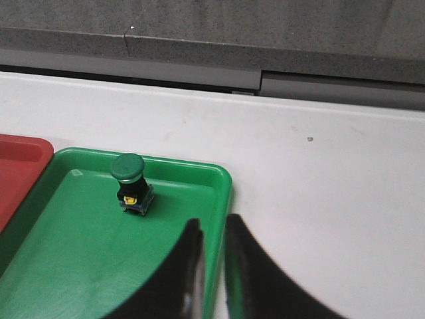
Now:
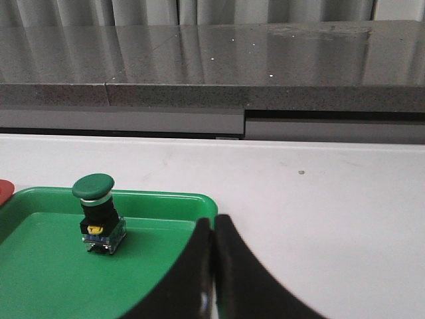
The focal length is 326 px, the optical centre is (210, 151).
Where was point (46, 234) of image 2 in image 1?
[87, 191]
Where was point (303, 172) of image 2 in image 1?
[312, 139]
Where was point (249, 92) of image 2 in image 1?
[268, 54]
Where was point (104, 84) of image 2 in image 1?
[123, 36]
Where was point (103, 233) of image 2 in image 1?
[136, 203]
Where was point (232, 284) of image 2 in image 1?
on the gripper
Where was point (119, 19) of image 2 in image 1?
out of view
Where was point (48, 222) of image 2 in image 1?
[86, 179]
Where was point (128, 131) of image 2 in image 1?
[147, 79]
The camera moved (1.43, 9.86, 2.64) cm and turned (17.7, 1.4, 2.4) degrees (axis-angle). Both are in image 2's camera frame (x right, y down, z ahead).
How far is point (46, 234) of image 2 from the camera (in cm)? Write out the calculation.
Same point in image 1: (87, 191)
Lens distortion: small
Without the rotation = (87, 191) rotated by (-17.7, -1.4, -2.4) degrees = (70, 308)
Shift in y = 308 - 234 = 74 px
Pixels from centre = 308 - 151 = 157 px
Depth = (focal length * move down - pixels from centre * move ahead) / shift = (326 * 9.86 - 157 * 2.64) / 74 = (3214.36 - 414.48) / 74 = 2799.88 / 74 = 37.8 cm
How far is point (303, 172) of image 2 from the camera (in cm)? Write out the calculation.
Same point in image 1: (312, 139)
Lens distortion: small
Without the rotation = (312, 139) rotated by (-17.7, -1.4, -2.4) degrees = (308, 237)
Shift in y = 237 - 172 = 65 px
Pixels from centre = 237 - 151 = 86 px
Depth = (focal length * move down - pixels from centre * move ahead) / shift = (326 * 9.86 - 86 * 2.64) / 65 = (3214.36 - 227.04) / 65 = 2987.32 / 65 = 46.0 cm
